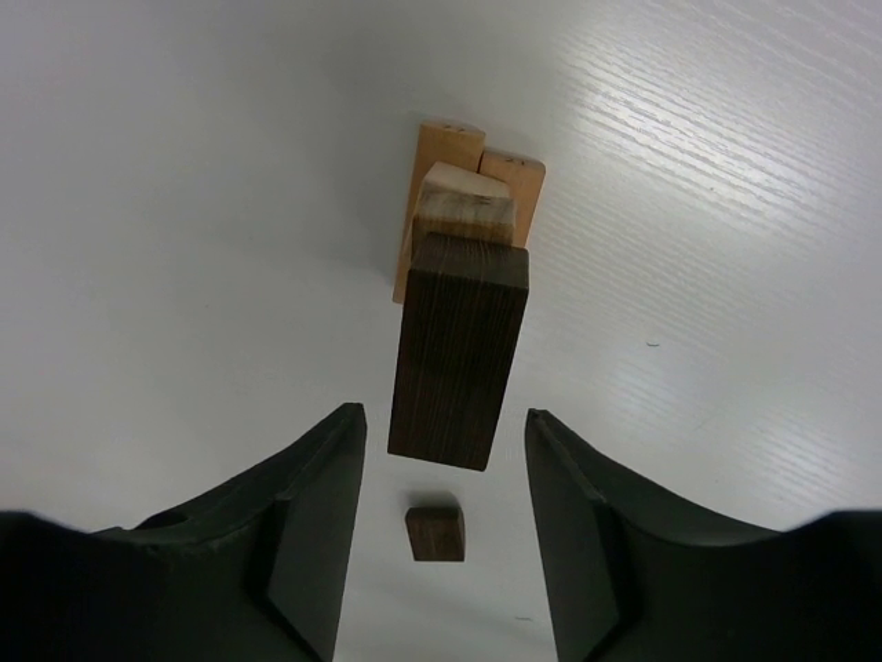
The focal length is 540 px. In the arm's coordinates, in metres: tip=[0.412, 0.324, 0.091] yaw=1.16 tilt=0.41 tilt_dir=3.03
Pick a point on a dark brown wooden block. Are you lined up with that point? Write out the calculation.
Dark brown wooden block: at (466, 283)
Spot straight below the gripper: (442, 410)
Error right in the image ≈ 0.006 m
Error up in the image ≈ 0.039 m
Image right, in the arm's axes = (cos(yaw), sin(yaw)) = (cos(1.16), sin(1.16)) = (0.399, 0.917)
Image up, in the arm's axes = (-sin(yaw), cos(yaw)) = (-0.917, 0.399)
Move = error right × image right + error up × image up = 0.006 × (0.399, 0.917) + 0.039 × (-0.917, 0.399) = (-0.033, 0.021) m
Goal = tip + move = (0.412, 0.324) + (-0.033, 0.021) = (0.379, 0.345) m
Distance to move = √((-0.033)² + 0.021²) = 0.039 m
Lined up (within 0.02 m)? 0.039 ≥ 0.02, so no
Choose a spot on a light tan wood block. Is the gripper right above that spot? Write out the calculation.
Light tan wood block: at (521, 173)
Spot straight below the gripper: (442, 410)
Error right in the image ≈ 0.019 m
Error up in the image ≈ 0.050 m
Image right, in the arm's axes = (cos(yaw), sin(yaw)) = (cos(1.16), sin(1.16)) = (0.399, 0.917)
Image up, in the arm's axes = (-sin(yaw), cos(yaw)) = (-0.917, 0.399)
Move = error right × image right + error up × image up = 0.019 × (0.399, 0.917) + 0.050 × (-0.917, 0.399) = (-0.038, 0.037) m
Goal = tip + move = (0.412, 0.324) + (-0.038, 0.037) = (0.374, 0.361) m
Distance to move = √((-0.038)² + 0.037²) = 0.053 m
Lined up (within 0.02 m)? 0.053 ≥ 0.02, so no
